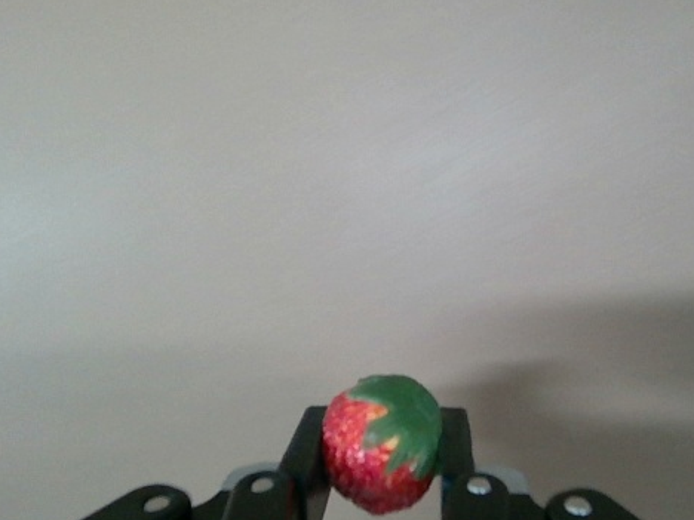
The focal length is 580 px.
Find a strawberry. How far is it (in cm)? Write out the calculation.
Location: (384, 422)
Edge pixels: (381, 375), (381, 513)
Apparent size = 513 − 375 = 138 px
Physical size ≈ 3.2 cm
Distance = focal length × physical size ÷ apparent size = 580 × 3.2 ÷ 138 = 13.4 cm
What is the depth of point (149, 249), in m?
0.261
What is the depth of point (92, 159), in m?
0.269
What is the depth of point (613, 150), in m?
0.208
